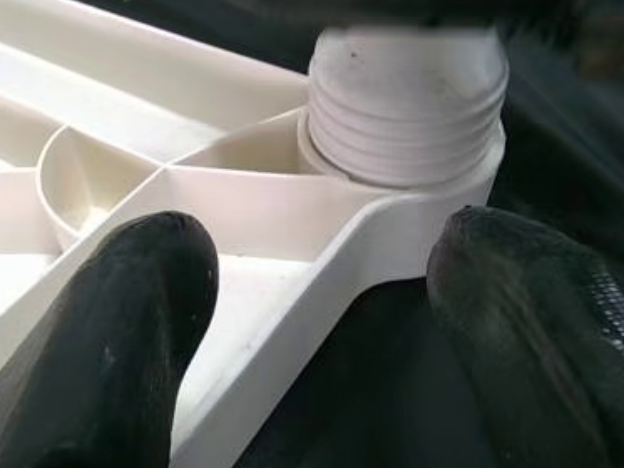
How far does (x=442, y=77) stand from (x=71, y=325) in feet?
0.359

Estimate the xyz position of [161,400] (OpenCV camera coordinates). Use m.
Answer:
(-0.017, 0.018, 0.074)

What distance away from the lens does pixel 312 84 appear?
16.4cm

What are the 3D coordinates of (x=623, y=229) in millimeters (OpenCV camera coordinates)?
(95, -2, 216)

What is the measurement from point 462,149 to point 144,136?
9.7cm

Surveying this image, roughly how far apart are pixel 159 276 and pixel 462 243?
40 millimetres

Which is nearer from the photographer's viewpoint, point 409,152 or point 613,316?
point 613,316

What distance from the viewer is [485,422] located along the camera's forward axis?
0.088 metres

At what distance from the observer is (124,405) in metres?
0.063

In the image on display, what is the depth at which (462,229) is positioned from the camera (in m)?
0.094

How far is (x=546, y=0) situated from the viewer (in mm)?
109

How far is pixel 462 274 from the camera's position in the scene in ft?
0.291

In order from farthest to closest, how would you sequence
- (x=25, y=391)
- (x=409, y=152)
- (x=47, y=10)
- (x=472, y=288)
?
(x=47, y=10) > (x=409, y=152) > (x=472, y=288) > (x=25, y=391)

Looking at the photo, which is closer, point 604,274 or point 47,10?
point 604,274

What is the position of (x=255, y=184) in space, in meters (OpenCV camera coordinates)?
(-0.014, -0.012, 0.166)

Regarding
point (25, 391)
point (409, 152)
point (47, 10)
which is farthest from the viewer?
point (47, 10)

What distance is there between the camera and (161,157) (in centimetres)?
19.6

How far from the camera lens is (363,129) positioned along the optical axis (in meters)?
0.157

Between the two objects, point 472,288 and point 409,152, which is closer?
point 472,288

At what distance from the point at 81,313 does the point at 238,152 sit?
0.121m

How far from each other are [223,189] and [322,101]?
3.3 cm

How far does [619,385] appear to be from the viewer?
62 mm
